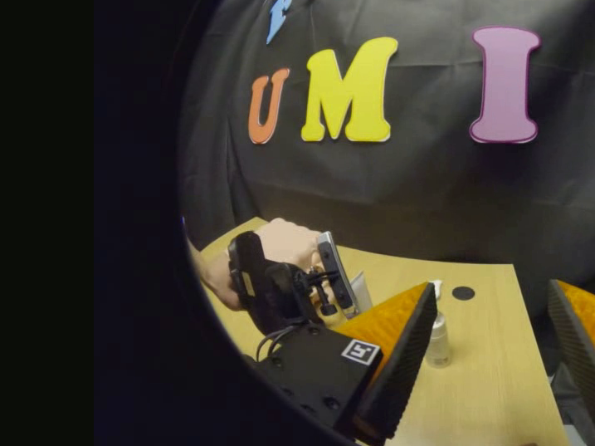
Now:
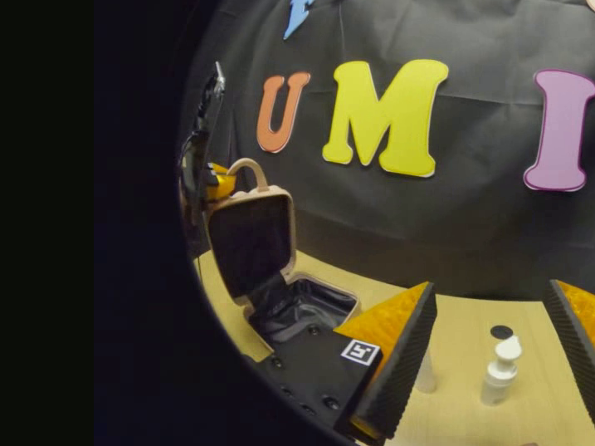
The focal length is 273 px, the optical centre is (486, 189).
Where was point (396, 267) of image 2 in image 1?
[368, 232]
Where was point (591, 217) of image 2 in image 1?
[553, 171]
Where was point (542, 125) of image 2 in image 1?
[483, 79]
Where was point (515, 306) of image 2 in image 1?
[483, 268]
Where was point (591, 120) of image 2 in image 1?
[536, 70]
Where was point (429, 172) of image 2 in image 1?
[386, 136]
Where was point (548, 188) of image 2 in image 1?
[497, 140]
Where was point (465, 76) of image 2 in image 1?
[414, 47]
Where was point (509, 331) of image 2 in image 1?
[471, 292]
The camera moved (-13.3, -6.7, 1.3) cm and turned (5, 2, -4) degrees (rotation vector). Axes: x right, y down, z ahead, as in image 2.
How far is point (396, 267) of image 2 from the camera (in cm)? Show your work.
Match in image 1: (368, 232)
Lens distortion: too large to triangulate
Depth by eye ≈ 73.2 cm
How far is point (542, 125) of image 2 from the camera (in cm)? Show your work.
Match in image 1: (483, 79)
Lens distortion: too large to triangulate
Depth by eye ≈ 64.3 cm
